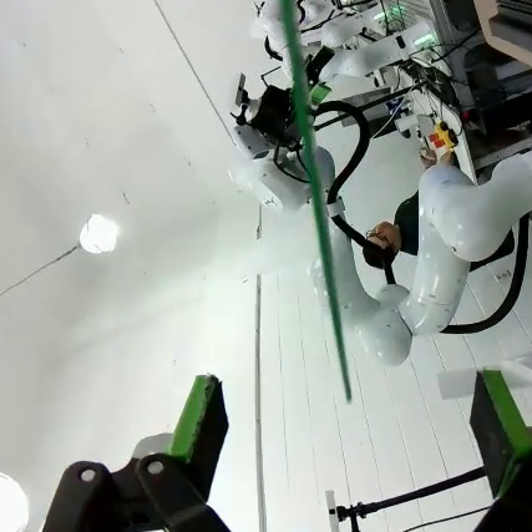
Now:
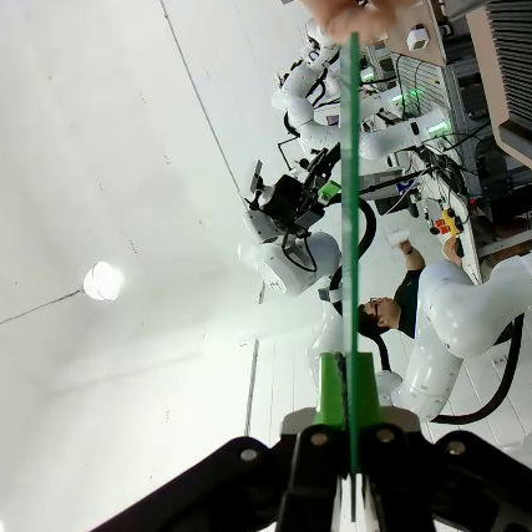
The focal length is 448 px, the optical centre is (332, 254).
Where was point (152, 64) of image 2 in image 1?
[126, 12]
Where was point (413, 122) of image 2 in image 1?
[397, 36]
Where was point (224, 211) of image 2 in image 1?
[214, 151]
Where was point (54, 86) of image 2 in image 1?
[28, 49]
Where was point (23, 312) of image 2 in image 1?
[23, 278]
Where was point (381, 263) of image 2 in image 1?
[376, 187]
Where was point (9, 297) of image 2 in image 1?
[8, 266]
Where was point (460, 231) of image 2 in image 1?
[454, 144]
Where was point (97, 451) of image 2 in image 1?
[112, 406]
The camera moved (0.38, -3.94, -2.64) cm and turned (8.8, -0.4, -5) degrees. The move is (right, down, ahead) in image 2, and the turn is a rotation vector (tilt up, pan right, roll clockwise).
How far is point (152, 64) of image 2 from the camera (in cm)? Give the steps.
Same point in image 1: (126, 12)
Lens distortion: too large to triangulate
Estimated depth ~ 428.3 cm
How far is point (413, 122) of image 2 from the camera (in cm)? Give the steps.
Same point in image 1: (397, 36)
Lens distortion: too large to triangulate
Estimated depth ~ 181.2 cm
